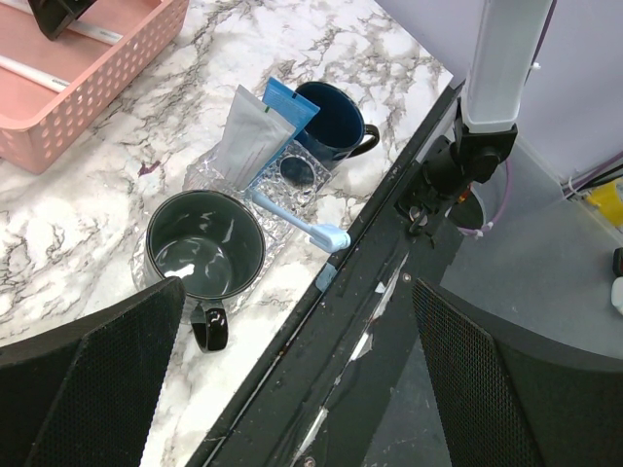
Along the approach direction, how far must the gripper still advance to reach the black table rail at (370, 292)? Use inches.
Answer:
6.3 in more.
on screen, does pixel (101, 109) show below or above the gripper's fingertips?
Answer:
Pixel (101, 109) appears above the gripper's fingertips in the image.
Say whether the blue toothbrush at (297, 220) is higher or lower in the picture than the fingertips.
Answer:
In the picture, the blue toothbrush at (297, 220) appears higher than the fingertips.
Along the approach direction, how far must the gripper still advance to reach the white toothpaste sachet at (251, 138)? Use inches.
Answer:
6.5 in more.
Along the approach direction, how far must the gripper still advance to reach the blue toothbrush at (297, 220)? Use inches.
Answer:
5.5 in more.
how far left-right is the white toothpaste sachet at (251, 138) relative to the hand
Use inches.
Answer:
Just about 1.6 in left.
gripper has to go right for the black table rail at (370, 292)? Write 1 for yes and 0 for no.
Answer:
1
